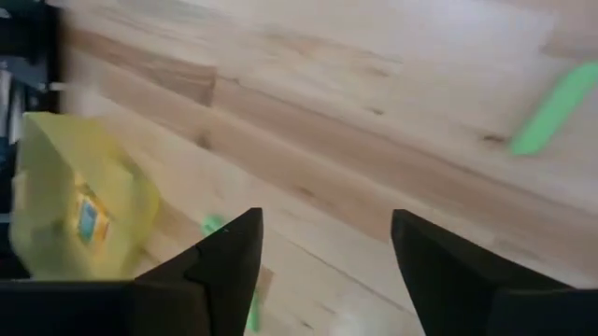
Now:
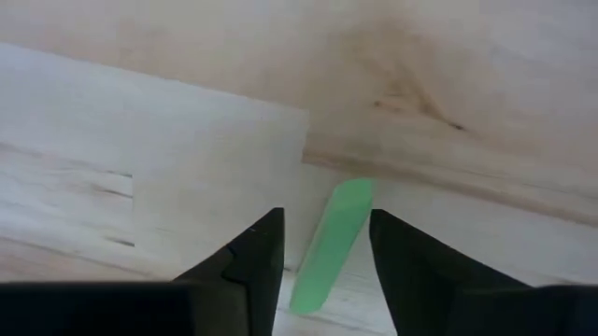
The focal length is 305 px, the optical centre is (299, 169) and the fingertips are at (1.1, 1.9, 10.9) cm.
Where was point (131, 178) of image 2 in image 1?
[401, 65]
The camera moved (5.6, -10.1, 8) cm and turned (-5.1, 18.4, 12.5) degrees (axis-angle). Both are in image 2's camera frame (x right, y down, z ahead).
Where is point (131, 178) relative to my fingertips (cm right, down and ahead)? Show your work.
Same point in image 1: (401, 65)
Lens distortion: small
Corrected for the turn = (401, 65) rotated by (5.1, -18.4, -12.5) degrees = (275, 30)
Disparity in y = 30 − 178 = -148 px
Pixels from centre = 30 − 169 = -139 px
Depth = (focal length × move down − pixels from centre × move ahead) / disparity = (305 × (-10.1) − (-139) × 8) / (-148) = (-3080.5 − (-1112)) / (-148) = -1968.5 / (-148) = 13.3 cm
Right of the camera = (x − centre x) × depth / focal length = (131 − 299) × 13.3 / 305 = -7.3 cm
Down from the camera = (y − centre y) × depth / focal length = (178 − 169) × 13.3 / 305 = 0.4 cm
From the fingertips = (right, down, depth) − fingertips = (-7.3, 0.4, 13.3) − (1.1, 1.9, 10.9) = (-8.4, -1.5, 2.4) cm
Is that point where the fingertips would close? no
